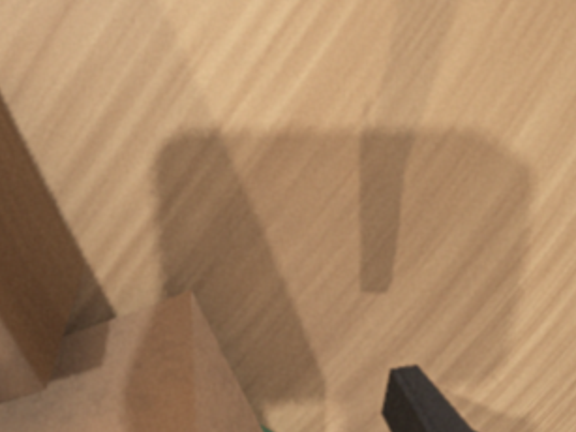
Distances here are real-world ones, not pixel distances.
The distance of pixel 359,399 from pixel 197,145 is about 6.4 centimetres.
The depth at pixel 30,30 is 8.1 centimetres.
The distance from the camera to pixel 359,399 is 12.0 centimetres.
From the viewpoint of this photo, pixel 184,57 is 8.8 centimetres away.
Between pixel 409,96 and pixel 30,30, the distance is 6.3 centimetres.
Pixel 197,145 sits 9.3 centimetres from the camera.
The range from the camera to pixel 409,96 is 9.7 centimetres.
